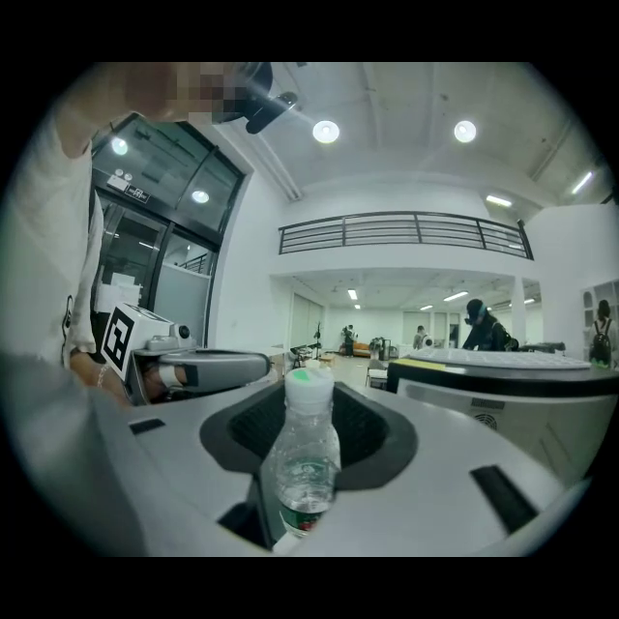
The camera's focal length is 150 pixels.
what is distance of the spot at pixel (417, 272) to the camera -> About 7.8 feet from the camera.
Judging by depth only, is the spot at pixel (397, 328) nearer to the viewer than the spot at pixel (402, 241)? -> no
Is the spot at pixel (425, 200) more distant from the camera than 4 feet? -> yes
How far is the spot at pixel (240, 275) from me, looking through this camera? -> It's 8.4 feet away.
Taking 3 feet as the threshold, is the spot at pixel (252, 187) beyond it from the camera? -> yes
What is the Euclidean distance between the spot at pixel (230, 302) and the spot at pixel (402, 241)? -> They're about 11.5 feet apart.
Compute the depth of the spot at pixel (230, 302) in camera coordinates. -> It's 7.8 feet away.
